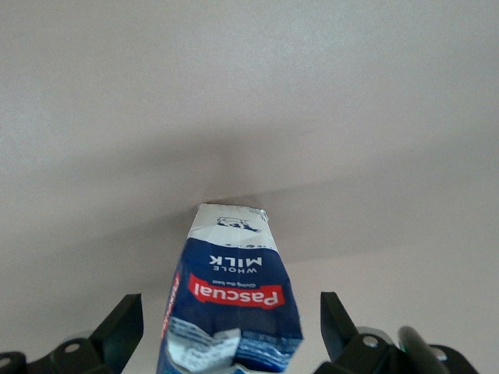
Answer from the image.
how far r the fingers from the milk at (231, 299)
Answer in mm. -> 1 mm
